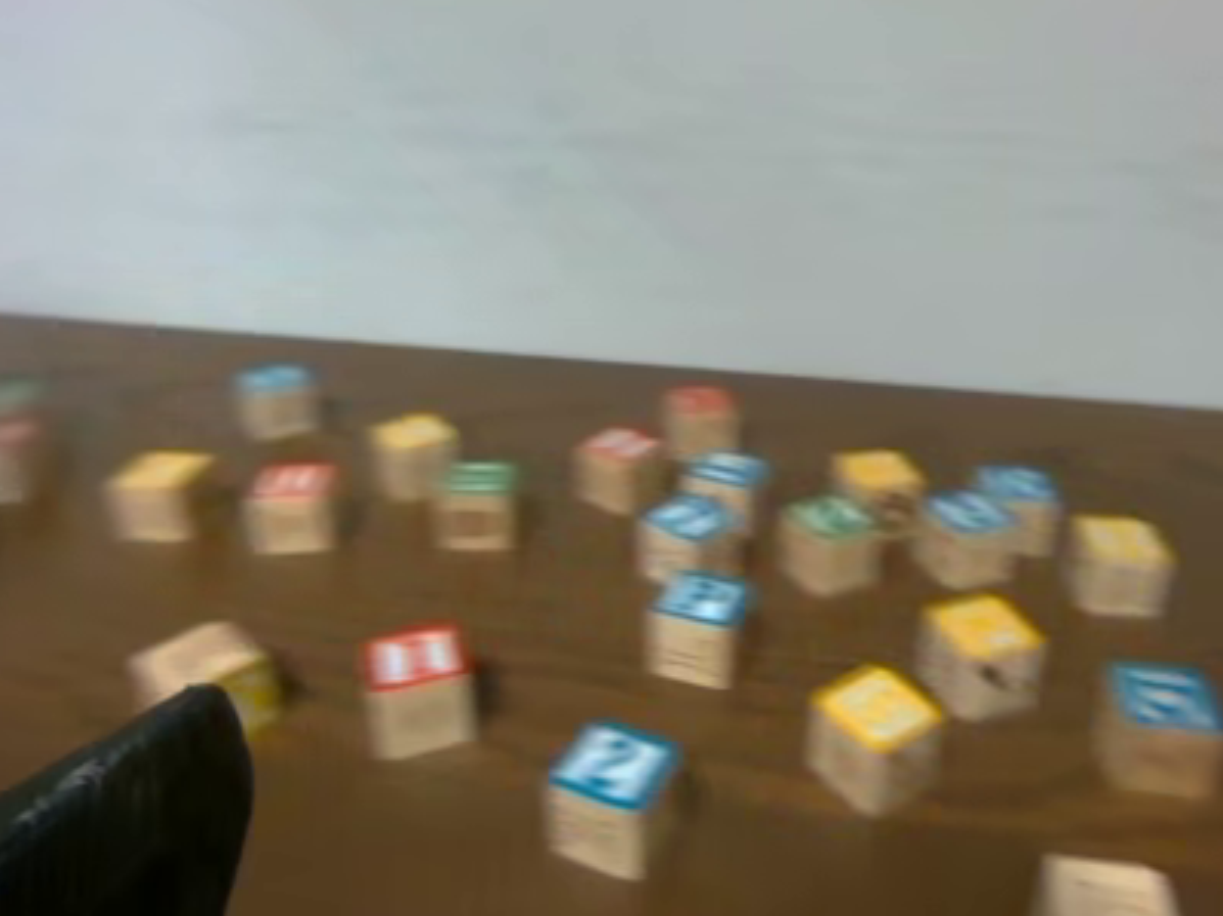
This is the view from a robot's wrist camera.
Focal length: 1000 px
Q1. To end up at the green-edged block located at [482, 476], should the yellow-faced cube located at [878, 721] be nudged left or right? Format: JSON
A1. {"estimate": "left"}

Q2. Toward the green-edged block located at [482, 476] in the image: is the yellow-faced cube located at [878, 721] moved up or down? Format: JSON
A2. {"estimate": "up"}

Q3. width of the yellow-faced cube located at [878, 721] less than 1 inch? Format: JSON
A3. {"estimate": false}

